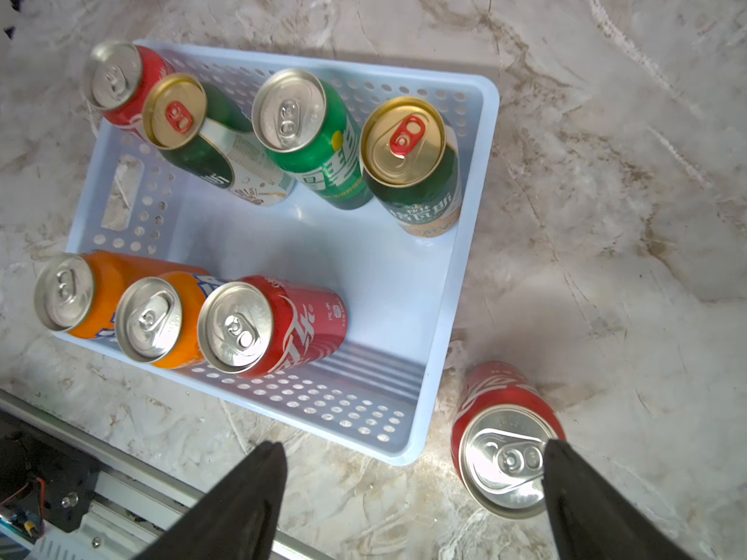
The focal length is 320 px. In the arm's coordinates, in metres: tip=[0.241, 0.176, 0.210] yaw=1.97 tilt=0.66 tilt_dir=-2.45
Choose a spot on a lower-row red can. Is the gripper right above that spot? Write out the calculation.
Lower-row red can: pixel (271, 326)
Where the gripper would land: (462, 374)
Gap right in the image ≈ -0.108 m
Gap up in the image ≈ 0.037 m
Image right, in the arm's axes = (cos(yaw), sin(yaw)) = (cos(1.97), sin(1.97)) = (-0.389, 0.921)
Image up, in the arm's axes = (-sin(yaw), cos(yaw)) = (-0.921, -0.389)
Move = gap right × image right + gap up × image up = -0.108 × (-0.389, 0.921) + 0.037 × (-0.921, -0.389) = (0.008, -0.114) m
Target = tip + move = (0.241, 0.176) + (0.008, -0.114) = (0.249, 0.062) m
Length of the move = √(0.008² + (-0.114)²) = 0.114 m
Lined up (within 0.02 m)? 0.114 ≥ 0.02, so no
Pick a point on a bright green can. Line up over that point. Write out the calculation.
Bright green can: pixel (306, 128)
Where the gripper would land: (462, 374)
Gap right in the image ≈ -0.090 m
Gap up in the image ≈ 0.157 m
Image right, in the arm's axes = (cos(yaw), sin(yaw)) = (cos(1.97), sin(1.97)) = (-0.389, 0.921)
Image up, in the arm's axes = (-sin(yaw), cos(yaw)) = (-0.921, -0.389)
Move = gap right × image right + gap up × image up = -0.090 × (-0.389, 0.921) + 0.157 × (-0.921, -0.389) = (-0.110, -0.144) m
Target = tip + move = (0.241, 0.176) + (-0.110, -0.144) = (0.131, 0.032) m
Length of the move = √((-0.110)² + (-0.144)²) = 0.181 m
Lined up to begin with (within 0.02 m)? 0.181 ≥ 0.02, so no
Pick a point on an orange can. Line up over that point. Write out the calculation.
Orange can: pixel (83, 283)
Where the gripper would land: (462, 374)
Gap right in the image ≈ -0.263 m
Gap up in the image ≈ 0.065 m
Image right, in the arm's axes = (cos(yaw), sin(yaw)) = (cos(1.97), sin(1.97)) = (-0.389, 0.921)
Image up, in the arm's axes = (-sin(yaw), cos(yaw)) = (-0.921, -0.389)
Move = gap right × image right + gap up × image up = -0.263 × (-0.389, 0.921) + 0.065 × (-0.921, -0.389) = (0.042, -0.268) m
Target = tip + move = (0.241, 0.176) + (0.042, -0.268) = (0.283, -0.092) m
Length of the move = √(0.042² + (-0.268)²) = 0.271 m
Lined up to begin with (within 0.02 m)? 0.271 ≥ 0.02, so no
